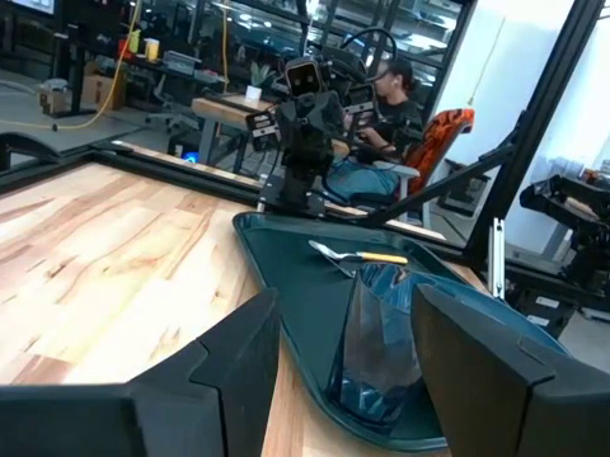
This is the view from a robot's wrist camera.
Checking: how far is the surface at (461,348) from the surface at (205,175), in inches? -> 30.3 in
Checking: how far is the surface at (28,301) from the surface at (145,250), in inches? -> 5.9 in
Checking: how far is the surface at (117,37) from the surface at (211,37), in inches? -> 34.4 in
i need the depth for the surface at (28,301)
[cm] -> 35.5 cm
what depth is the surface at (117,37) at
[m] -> 3.850 m
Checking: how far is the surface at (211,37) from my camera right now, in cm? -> 390.2 cm
